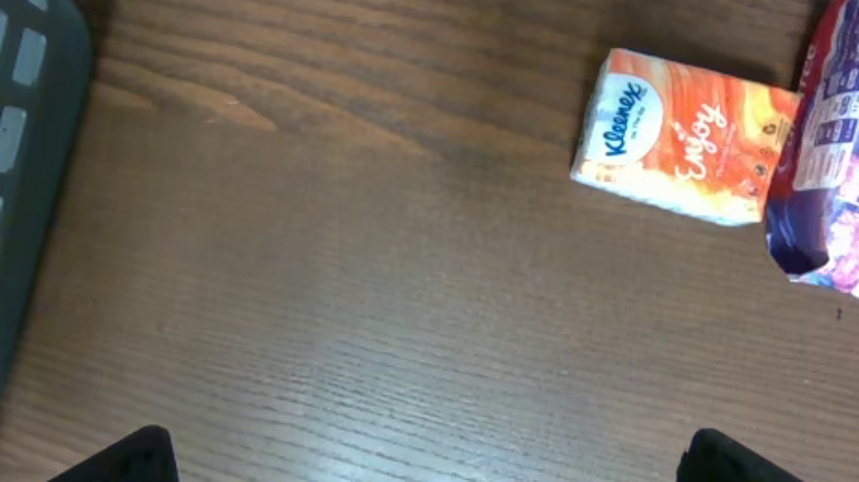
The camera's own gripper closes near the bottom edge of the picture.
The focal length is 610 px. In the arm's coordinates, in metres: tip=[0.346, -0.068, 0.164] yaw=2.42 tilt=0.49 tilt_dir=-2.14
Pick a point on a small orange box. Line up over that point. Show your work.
Small orange box: pixel (685, 136)
Going straight down, the gripper lands at: (452, 335)
Gap right in the image ≈ 0.090 m
Gap up in the image ≈ 0.081 m
Image right, in the arm's axes = (cos(yaw), sin(yaw)) = (cos(2.42), sin(2.42)) = (-0.751, 0.661)
Image up, in the arm's axes = (-sin(yaw), cos(yaw)) = (-0.661, -0.751)
Move = gap right × image right + gap up × image up = 0.090 × (-0.751, 0.661) + 0.081 × (-0.661, -0.751) = (-0.121, -0.001) m
Goal = tip + move = (0.346, -0.068) + (-0.121, -0.001) = (0.225, -0.069) m
Length of the move = √((-0.121)² + (-0.001)²) = 0.121 m
Lined up to begin with (within 0.02 m)? 0.121 ≥ 0.02, so no
